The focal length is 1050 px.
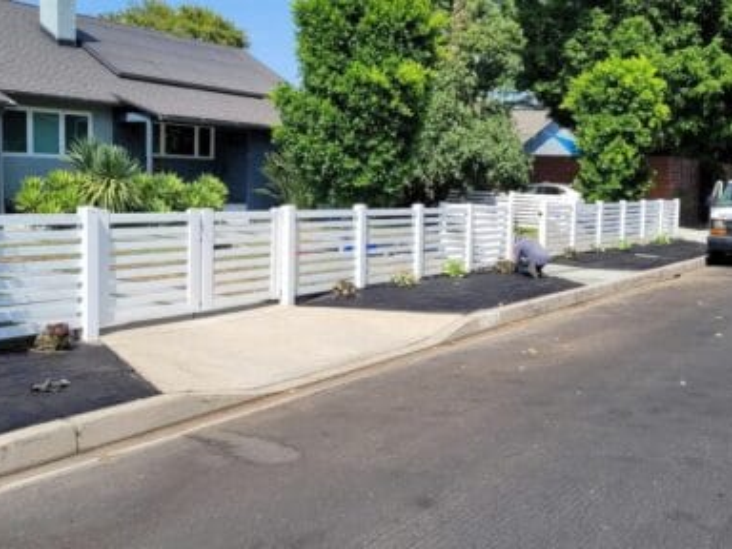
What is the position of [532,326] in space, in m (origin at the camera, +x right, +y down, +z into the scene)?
(2.02, 0.64, 12.59)

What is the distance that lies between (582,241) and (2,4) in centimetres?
1615

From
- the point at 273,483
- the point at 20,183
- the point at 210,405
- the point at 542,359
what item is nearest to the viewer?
the point at 273,483

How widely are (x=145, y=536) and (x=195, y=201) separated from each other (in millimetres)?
17280

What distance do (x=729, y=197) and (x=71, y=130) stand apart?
598 inches

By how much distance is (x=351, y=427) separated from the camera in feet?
24.0

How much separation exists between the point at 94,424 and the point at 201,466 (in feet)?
3.37

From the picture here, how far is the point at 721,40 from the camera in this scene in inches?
1237

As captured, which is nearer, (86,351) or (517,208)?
(86,351)

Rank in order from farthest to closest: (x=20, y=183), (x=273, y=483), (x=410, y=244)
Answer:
(x=20, y=183), (x=410, y=244), (x=273, y=483)

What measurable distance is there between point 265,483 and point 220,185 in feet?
61.2

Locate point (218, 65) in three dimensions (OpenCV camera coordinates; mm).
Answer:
(-4471, -6345, 32172)

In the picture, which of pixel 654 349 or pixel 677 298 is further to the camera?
pixel 677 298

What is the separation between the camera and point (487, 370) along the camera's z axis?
9.52 metres

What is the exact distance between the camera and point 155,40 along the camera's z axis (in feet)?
104

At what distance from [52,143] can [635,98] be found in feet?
45.9

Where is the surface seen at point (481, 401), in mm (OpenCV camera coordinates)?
(903, 992, 8145)

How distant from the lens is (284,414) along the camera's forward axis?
7785mm

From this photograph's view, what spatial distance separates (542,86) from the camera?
34000 mm

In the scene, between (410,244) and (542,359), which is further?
(410,244)

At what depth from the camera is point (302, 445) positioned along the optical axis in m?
6.85

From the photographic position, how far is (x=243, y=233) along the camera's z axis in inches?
468

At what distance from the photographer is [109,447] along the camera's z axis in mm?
7004
